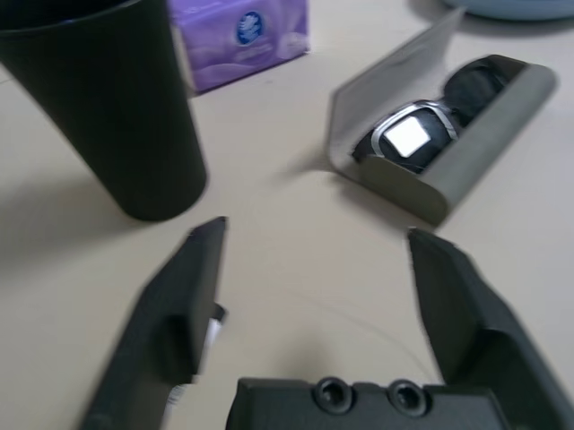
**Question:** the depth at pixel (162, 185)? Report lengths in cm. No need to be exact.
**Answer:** 19 cm.

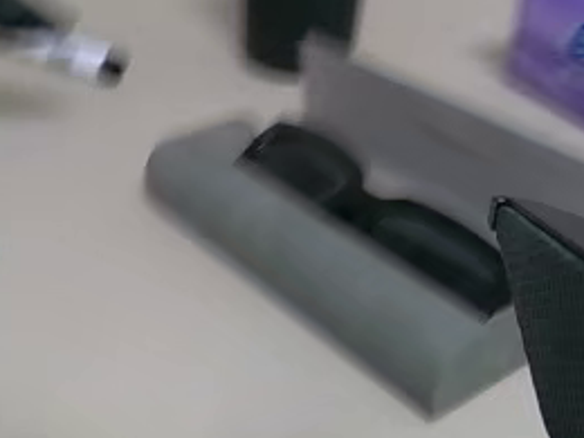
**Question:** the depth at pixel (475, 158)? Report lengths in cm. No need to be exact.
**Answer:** 35 cm.

